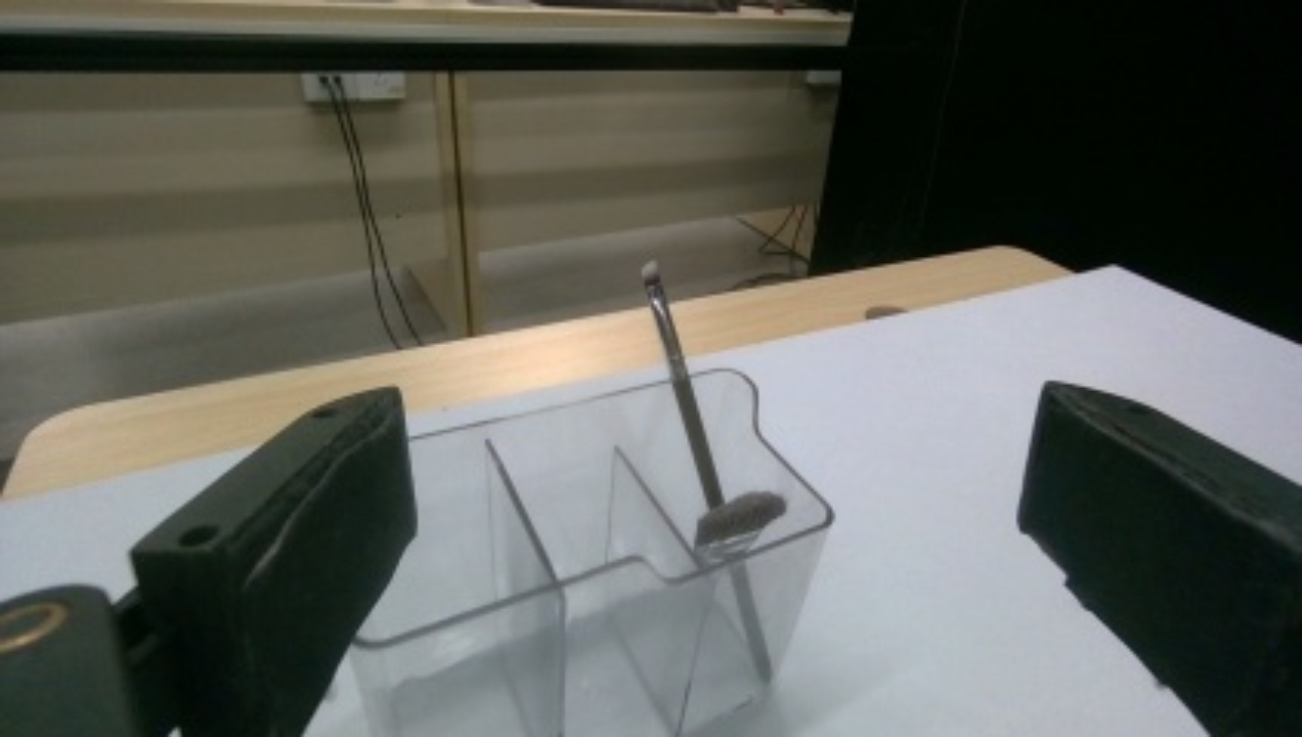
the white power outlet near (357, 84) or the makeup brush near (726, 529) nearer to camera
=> the makeup brush
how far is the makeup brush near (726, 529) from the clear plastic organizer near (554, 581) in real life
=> ~0.040 metres
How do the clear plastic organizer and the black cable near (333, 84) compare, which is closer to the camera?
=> the clear plastic organizer
